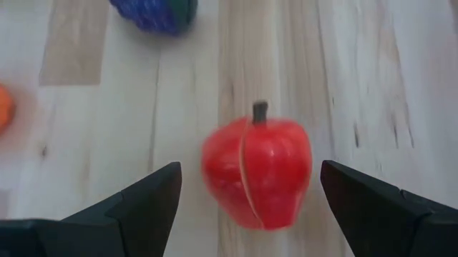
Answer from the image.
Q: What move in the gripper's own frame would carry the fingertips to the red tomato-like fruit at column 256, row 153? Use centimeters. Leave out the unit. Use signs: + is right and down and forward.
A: (0.2, -0.9, -0.1)
